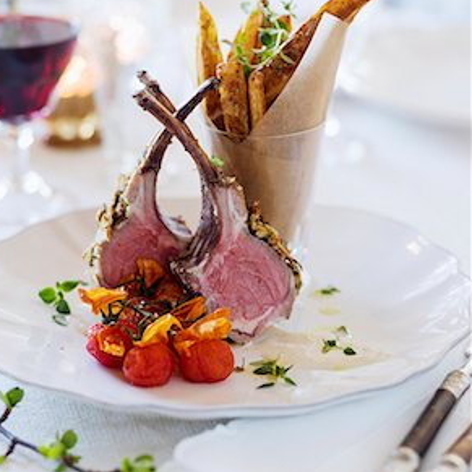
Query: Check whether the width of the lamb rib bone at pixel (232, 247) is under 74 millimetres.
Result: Yes.
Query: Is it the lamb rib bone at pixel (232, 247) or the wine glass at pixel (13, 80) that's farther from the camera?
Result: The wine glass.
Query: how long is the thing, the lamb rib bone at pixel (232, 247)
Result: 140 millimetres.
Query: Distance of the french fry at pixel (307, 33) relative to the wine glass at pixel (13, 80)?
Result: 284 millimetres.
